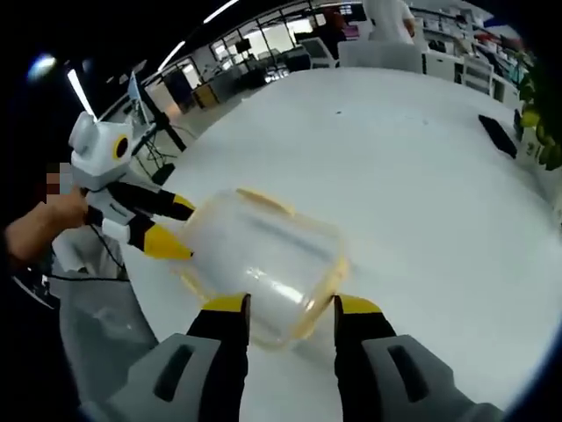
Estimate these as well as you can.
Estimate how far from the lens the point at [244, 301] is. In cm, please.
9.4 centimeters.
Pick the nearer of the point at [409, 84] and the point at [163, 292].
The point at [163, 292].
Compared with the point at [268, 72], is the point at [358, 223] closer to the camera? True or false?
True.
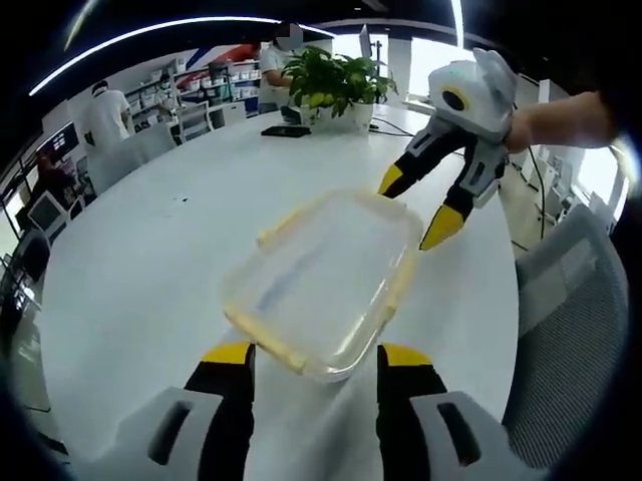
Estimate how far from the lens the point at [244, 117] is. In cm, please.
273.4 centimeters.
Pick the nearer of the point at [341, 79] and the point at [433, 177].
The point at [433, 177].
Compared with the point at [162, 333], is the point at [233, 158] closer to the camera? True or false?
False.
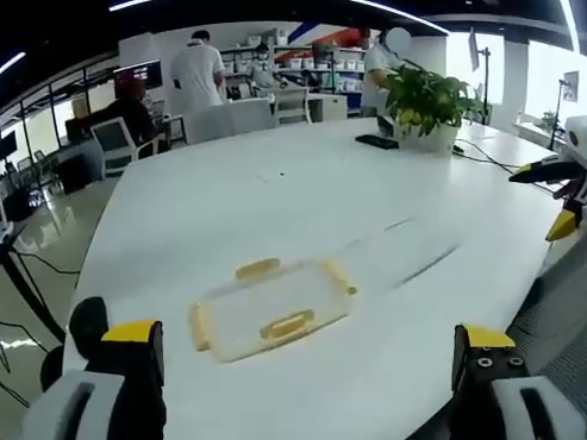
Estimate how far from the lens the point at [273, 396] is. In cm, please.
19.7 centimeters.
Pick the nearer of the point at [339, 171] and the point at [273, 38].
The point at [339, 171].
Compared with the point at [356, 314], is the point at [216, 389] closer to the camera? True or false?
True.
